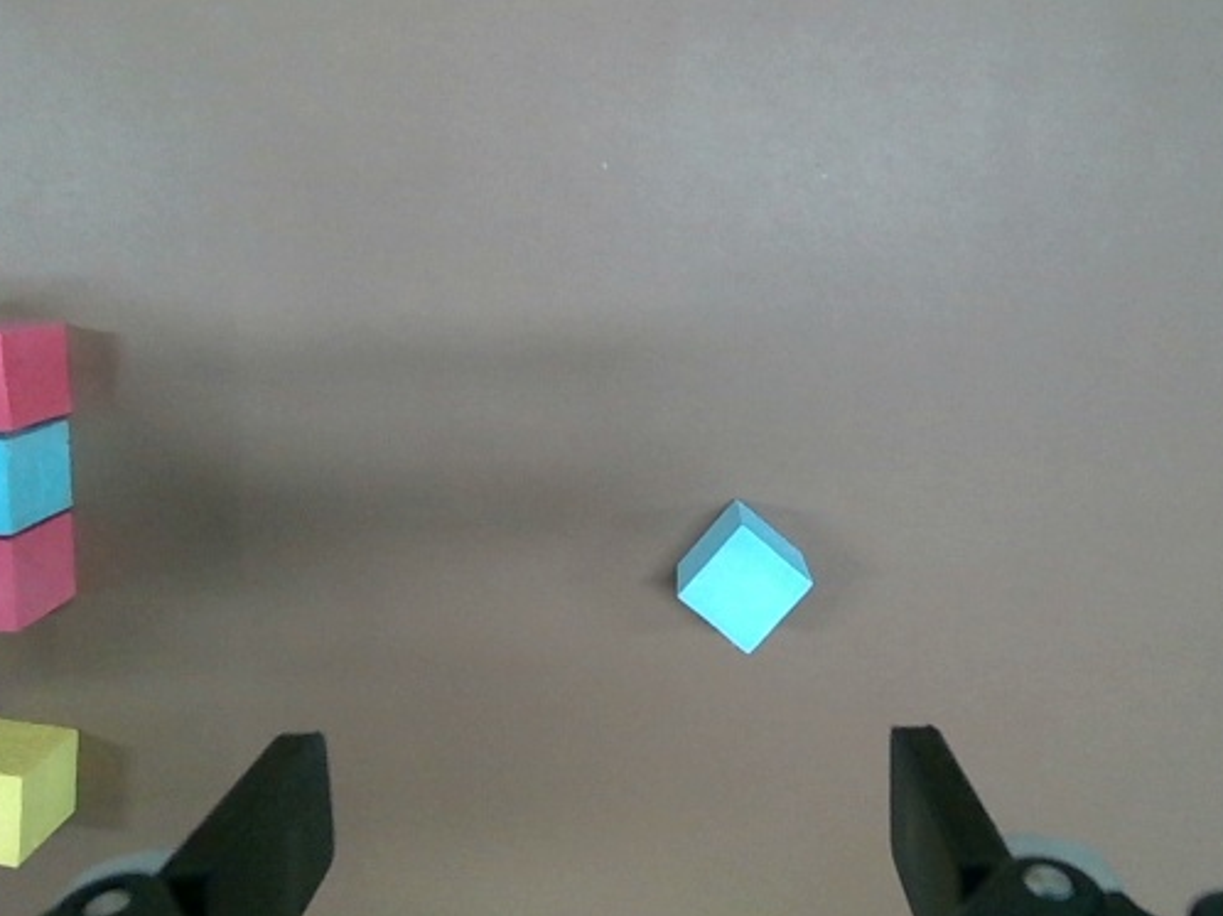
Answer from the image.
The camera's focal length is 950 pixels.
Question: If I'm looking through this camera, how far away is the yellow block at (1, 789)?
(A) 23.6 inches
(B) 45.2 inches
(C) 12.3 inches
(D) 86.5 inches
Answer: (A)

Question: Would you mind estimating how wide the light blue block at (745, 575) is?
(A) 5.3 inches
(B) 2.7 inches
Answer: (B)

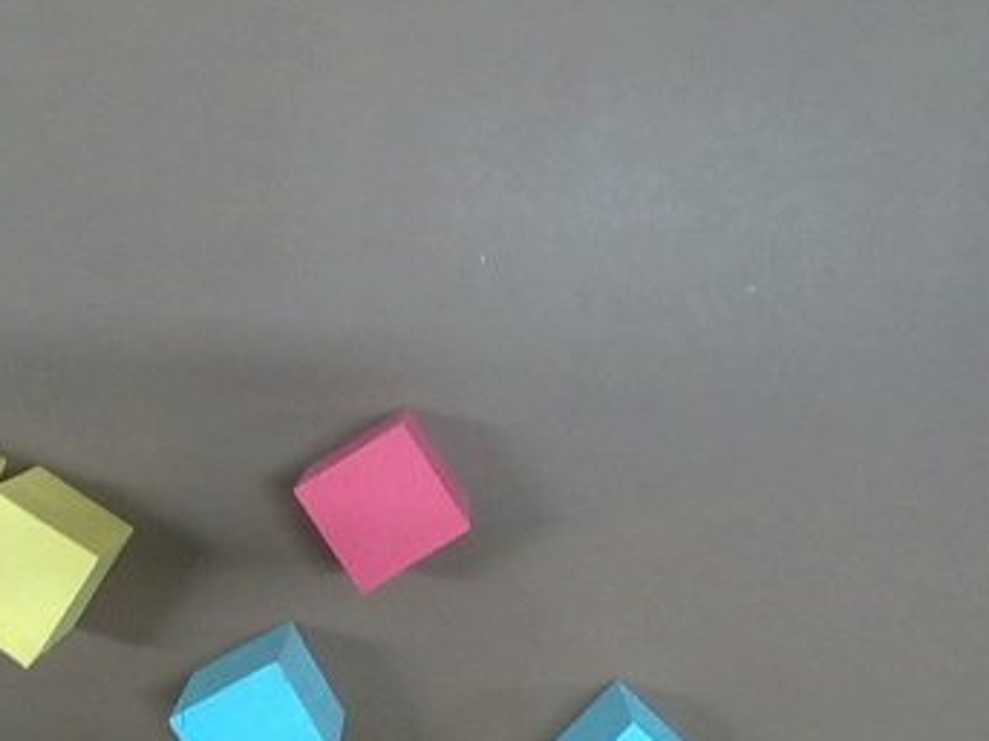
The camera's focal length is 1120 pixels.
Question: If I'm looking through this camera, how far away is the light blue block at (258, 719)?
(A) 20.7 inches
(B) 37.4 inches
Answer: (A)

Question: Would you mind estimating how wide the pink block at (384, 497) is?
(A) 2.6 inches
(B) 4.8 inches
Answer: (A)

